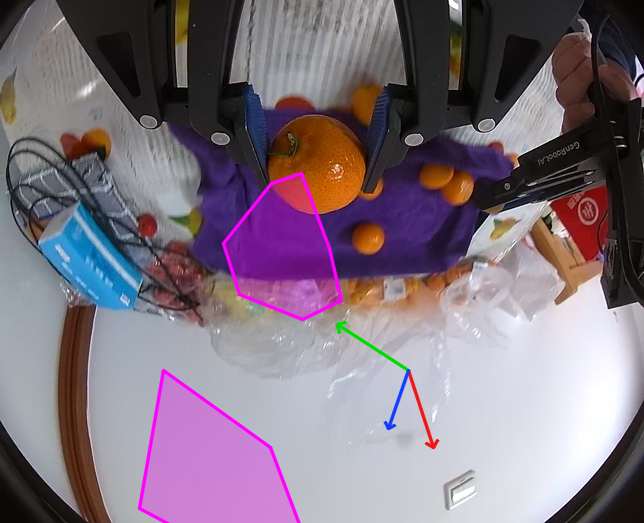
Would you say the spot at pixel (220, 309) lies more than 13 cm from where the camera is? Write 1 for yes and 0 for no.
1
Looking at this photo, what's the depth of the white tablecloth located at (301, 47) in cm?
14.1 cm
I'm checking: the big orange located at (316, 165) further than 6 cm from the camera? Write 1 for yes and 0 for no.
1
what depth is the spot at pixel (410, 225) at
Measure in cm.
32.5 cm
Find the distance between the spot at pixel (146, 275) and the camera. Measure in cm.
29.5 cm
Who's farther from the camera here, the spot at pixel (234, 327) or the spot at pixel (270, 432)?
The spot at pixel (270, 432)
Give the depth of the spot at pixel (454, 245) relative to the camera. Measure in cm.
33.1 cm
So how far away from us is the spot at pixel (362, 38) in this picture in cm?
13.7 cm
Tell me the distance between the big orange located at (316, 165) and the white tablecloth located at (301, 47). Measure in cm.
12.7 cm
